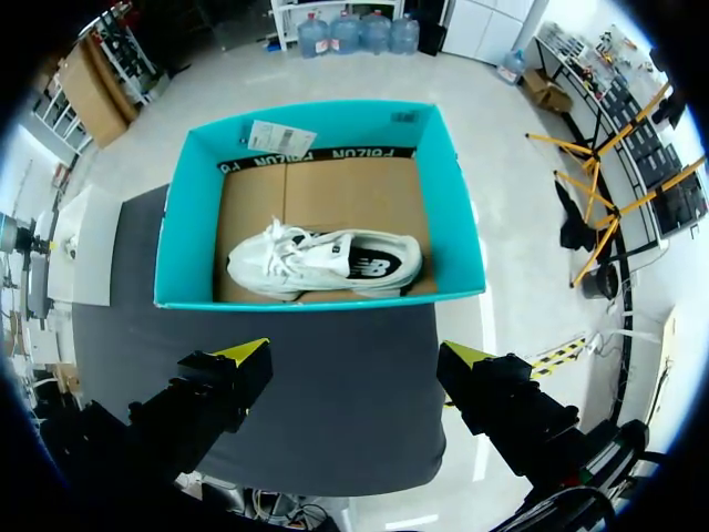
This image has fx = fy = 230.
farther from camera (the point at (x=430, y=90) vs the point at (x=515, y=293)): the point at (x=430, y=90)
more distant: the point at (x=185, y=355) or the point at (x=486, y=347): the point at (x=486, y=347)
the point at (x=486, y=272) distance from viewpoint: 1190 mm
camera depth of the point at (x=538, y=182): 1332 mm
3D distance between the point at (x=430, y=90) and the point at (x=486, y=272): 1527 mm
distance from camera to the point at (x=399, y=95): 1473 mm
